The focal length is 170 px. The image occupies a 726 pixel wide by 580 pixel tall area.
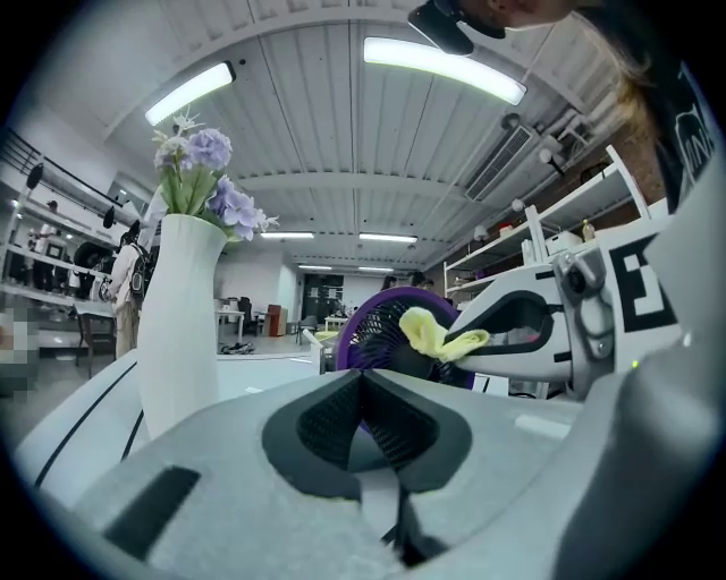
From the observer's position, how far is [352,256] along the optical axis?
5.066m

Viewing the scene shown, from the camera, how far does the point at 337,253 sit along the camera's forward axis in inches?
203.70

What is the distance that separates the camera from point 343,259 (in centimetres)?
510.8

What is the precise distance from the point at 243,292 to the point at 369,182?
15.669 ft

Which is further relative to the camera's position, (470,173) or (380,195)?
(380,195)

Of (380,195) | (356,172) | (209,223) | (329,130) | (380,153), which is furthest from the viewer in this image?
(380,195)

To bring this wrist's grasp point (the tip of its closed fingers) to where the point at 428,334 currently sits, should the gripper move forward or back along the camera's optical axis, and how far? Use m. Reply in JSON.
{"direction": "forward", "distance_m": 0.029}

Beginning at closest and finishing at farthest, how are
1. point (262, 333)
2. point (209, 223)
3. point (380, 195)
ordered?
point (209, 223)
point (380, 195)
point (262, 333)

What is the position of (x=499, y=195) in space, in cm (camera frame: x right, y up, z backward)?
(206.2, 135.6, -199.7)

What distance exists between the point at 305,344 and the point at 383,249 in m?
3.380

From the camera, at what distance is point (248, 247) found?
474.3 centimetres

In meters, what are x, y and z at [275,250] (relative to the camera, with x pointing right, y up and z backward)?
(-2.700, 1.051, -4.878)

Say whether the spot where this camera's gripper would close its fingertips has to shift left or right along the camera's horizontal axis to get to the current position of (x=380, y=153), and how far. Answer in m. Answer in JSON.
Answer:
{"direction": "right", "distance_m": 0.217}

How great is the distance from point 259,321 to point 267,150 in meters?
4.438

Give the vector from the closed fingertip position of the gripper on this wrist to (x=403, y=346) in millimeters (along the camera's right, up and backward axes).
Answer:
(35, -13, -66)

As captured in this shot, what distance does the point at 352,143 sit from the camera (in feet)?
5.659

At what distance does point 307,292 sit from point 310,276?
0.484 metres

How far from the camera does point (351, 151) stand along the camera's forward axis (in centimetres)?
184.8

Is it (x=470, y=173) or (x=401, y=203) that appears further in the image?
(x=401, y=203)

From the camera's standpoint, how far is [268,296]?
4.755 metres

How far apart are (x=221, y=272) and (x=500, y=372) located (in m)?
6.350

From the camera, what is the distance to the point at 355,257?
509.9 centimetres

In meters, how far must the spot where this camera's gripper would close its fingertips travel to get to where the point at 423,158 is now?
2.573

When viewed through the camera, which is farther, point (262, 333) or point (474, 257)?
point (262, 333)

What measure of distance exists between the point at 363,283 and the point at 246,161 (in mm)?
4066

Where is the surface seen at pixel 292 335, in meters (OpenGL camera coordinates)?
(-2.320, -1.676, -5.252)

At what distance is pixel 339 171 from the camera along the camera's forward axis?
2.203 m
